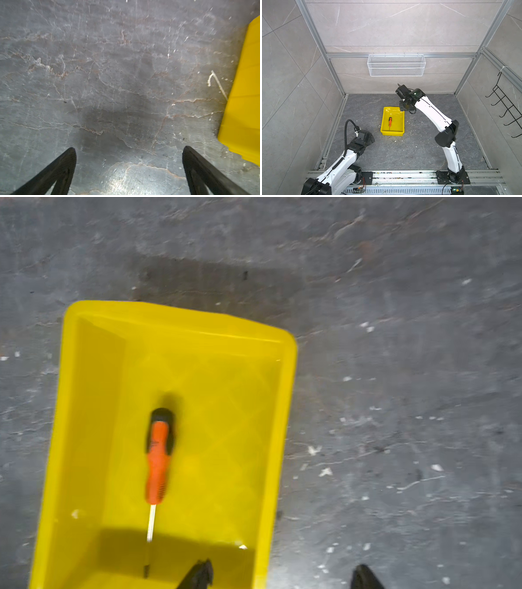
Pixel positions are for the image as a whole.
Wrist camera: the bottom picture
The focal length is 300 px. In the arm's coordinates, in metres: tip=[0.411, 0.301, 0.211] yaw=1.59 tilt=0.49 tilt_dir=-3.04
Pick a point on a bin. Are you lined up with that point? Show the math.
Bin: pixel (81, 440)
Going straight down, the gripper lands at: (289, 463)
Error right in the picture ≈ -0.170 m
Error up in the picture ≈ 0.027 m
Picture right, in the arm's axes = (cos(yaw), sin(yaw)) = (cos(1.59), sin(1.59)) = (-0.019, 1.000)
Picture up, in the arm's axes = (-sin(yaw), cos(yaw)) = (-1.000, -0.019)
Move = error right × picture right + error up × picture up = -0.170 × (-0.019, 1.000) + 0.027 × (-1.000, -0.019) = (-0.024, -0.171) m
Goal = tip + move = (0.411, 0.301) + (-0.024, -0.171) = (0.387, 0.130) m
Length of the move = √((-0.024)² + (-0.171)²) = 0.173 m
Lined up (within 0.02 m)? 0.173 ≥ 0.02, so no
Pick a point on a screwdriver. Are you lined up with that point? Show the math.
Screwdriver: pixel (158, 463)
Going straight down, the gripper lands at: (289, 463)
Error right in the picture ≈ -0.117 m
Error up in the picture ≈ 0.005 m
Picture right, in the arm's axes = (cos(yaw), sin(yaw)) = (cos(1.59), sin(1.59)) = (-0.019, 1.000)
Picture up, in the arm's axes = (-sin(yaw), cos(yaw)) = (-1.000, -0.019)
Move = error right × picture right + error up × picture up = -0.117 × (-0.019, 1.000) + 0.005 × (-1.000, -0.019) = (-0.003, -0.117) m
Goal = tip + move = (0.411, 0.301) + (-0.003, -0.117) = (0.408, 0.184) m
Length of the move = √((-0.003)² + (-0.117)²) = 0.117 m
Lined up (within 0.02 m)? 0.117 ≥ 0.02, so no
